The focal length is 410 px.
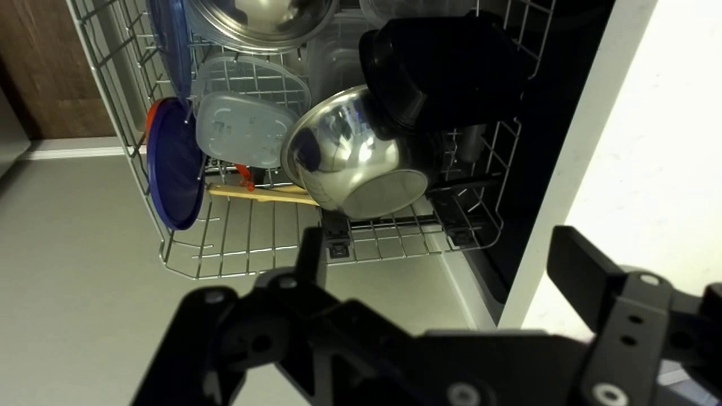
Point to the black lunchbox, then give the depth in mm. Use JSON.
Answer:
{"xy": [445, 74], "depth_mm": 468}

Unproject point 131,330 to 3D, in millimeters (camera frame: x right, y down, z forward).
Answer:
(-418, 228, 747)

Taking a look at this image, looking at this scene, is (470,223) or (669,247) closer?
(669,247)

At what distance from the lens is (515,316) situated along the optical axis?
48.8 cm

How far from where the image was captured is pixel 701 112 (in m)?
0.330

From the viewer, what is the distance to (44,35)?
100.7 cm

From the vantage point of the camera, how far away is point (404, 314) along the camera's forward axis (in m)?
0.739

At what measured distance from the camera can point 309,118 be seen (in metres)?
0.563

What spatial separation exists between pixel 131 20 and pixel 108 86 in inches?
6.31

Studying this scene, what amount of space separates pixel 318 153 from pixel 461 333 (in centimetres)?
51.7

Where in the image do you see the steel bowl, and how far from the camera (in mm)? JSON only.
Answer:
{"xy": [361, 153], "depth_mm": 575}

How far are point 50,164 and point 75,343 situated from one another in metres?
0.611

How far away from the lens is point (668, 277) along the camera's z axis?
468 mm

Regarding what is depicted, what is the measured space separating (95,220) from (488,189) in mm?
867

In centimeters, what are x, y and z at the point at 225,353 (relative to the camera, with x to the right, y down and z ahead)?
(-3.3, 3.6, 10.0)

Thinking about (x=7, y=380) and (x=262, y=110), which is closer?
(x=262, y=110)

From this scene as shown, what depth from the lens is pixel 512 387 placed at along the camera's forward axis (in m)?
0.081

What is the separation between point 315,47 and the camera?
22.15 inches

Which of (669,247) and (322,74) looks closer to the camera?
(669,247)
